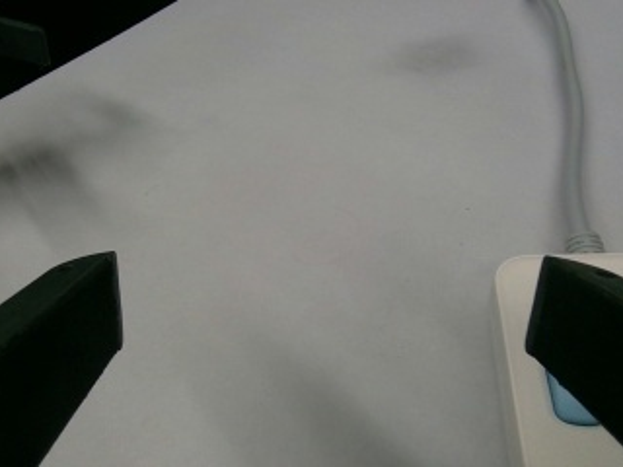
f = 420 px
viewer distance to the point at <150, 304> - 218 mm.
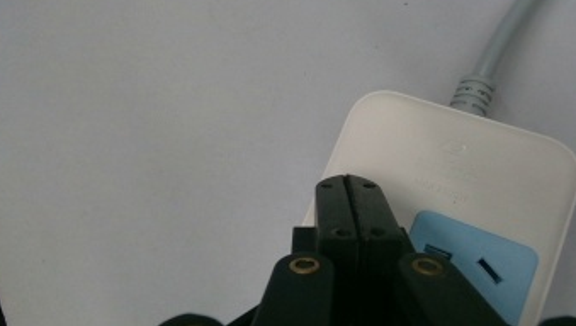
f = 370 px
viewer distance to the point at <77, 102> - 187 mm.
